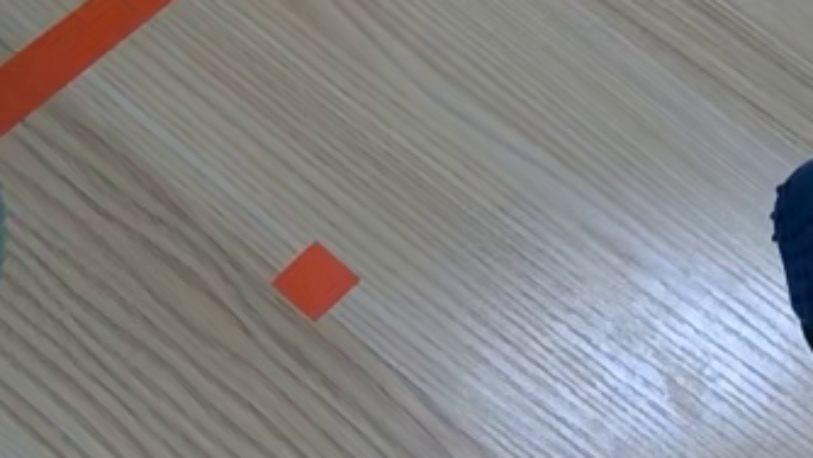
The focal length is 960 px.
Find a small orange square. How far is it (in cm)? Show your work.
Position in the image: (312, 278)
Edges: (295, 260), (338, 303)
Span in the image = √((338 − 295)² + (303 − 260)²) = 61 px
Real span ≈ 2.0 cm
Distance from the camera = focal length × real span / span in the image = 960 × 2.0 / 61 = 31.5 cm
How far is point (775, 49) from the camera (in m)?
0.386
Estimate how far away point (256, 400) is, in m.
0.288
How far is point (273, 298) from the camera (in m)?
0.303
